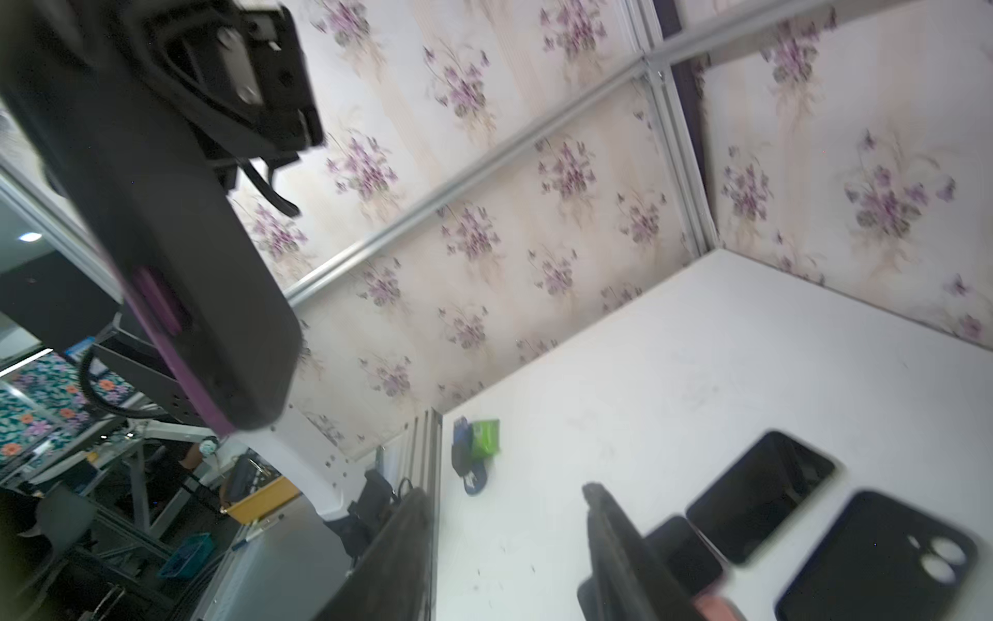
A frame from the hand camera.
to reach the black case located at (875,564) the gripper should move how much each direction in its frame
right by 12 inches, then down by 9 inches, then forward by 4 inches
